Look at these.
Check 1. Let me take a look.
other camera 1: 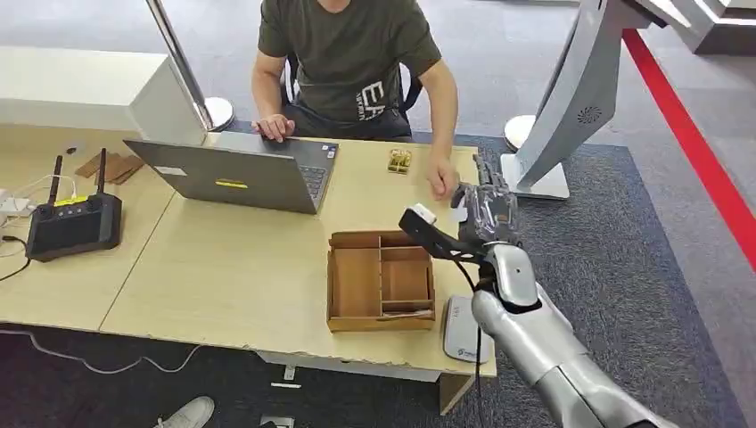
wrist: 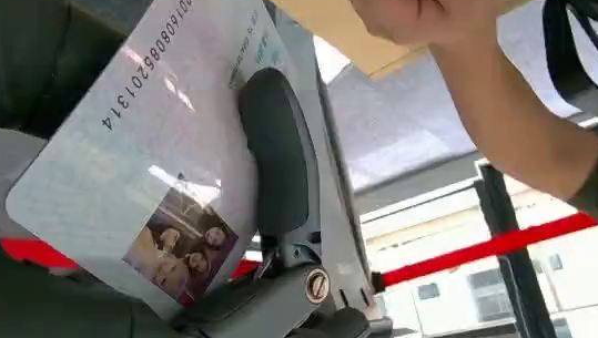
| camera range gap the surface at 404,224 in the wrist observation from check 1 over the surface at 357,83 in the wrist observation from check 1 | 1.77 m |
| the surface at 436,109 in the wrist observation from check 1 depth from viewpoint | 2.59 m |
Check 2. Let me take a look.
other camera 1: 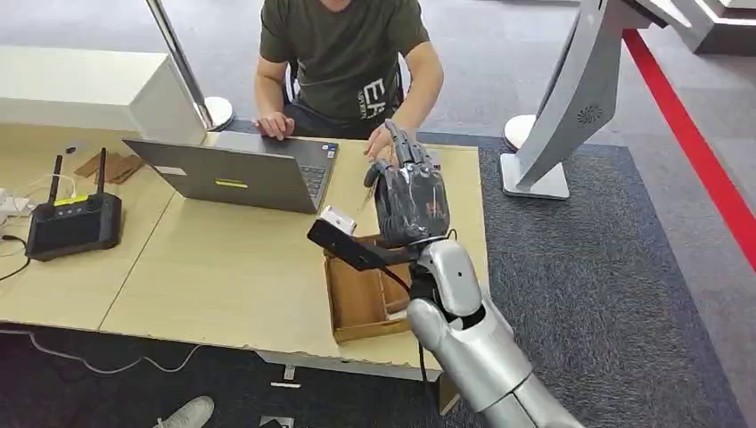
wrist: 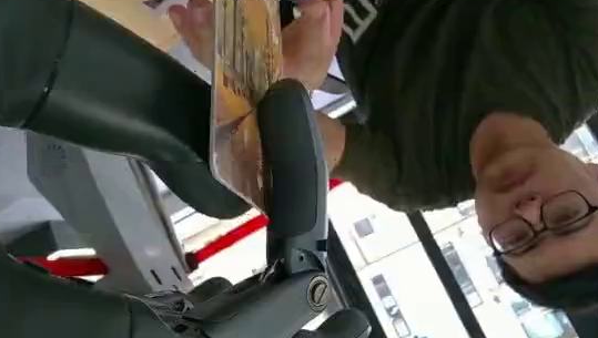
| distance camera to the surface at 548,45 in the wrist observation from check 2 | 0.78 m |
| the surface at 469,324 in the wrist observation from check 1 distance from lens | 3.45 m |
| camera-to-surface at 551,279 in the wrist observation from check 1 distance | 3.25 m |
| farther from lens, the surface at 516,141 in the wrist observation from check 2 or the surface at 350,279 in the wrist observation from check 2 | The surface at 350,279 in the wrist observation from check 2 |
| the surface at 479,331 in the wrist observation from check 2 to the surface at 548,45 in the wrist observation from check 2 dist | 3.10 m |
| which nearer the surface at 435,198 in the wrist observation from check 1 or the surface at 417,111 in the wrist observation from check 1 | The surface at 417,111 in the wrist observation from check 1 |
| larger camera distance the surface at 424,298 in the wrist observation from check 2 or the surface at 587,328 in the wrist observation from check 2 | The surface at 424,298 in the wrist observation from check 2 |
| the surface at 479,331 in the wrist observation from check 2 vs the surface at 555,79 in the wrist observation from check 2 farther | The surface at 479,331 in the wrist observation from check 2 |
